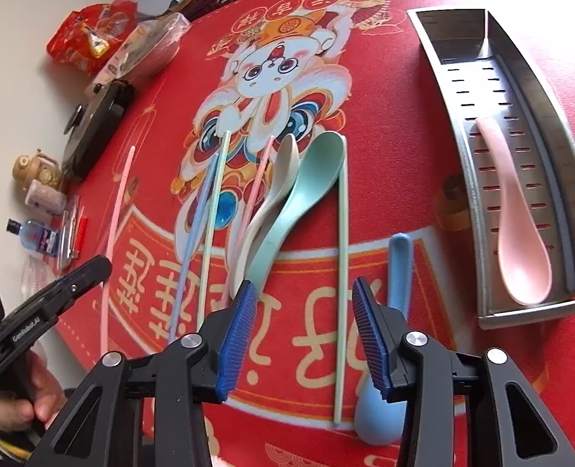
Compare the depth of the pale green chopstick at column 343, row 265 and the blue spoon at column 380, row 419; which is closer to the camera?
blue spoon
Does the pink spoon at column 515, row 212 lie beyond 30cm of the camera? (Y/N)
N
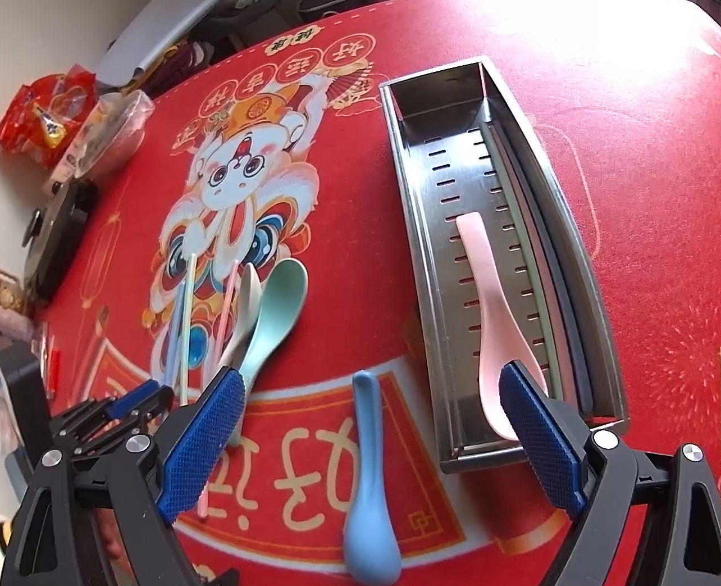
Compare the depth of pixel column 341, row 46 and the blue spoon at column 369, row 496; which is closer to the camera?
blue spoon at column 369, row 496
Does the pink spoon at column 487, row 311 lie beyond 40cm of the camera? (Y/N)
N
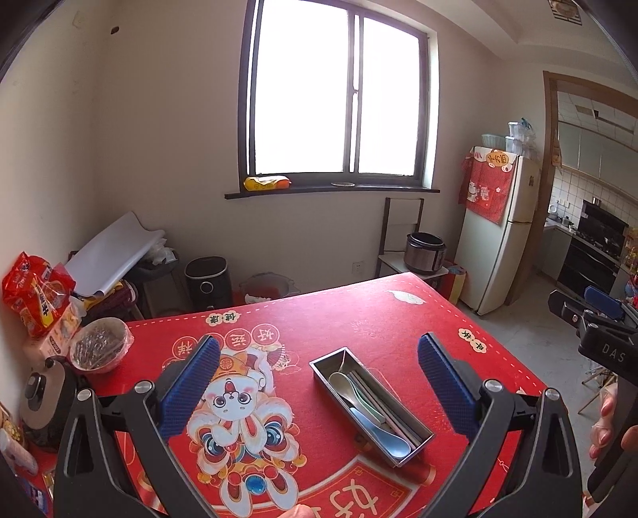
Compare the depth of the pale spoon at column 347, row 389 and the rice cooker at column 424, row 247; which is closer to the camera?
pale spoon
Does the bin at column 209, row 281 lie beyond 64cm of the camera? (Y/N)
Y
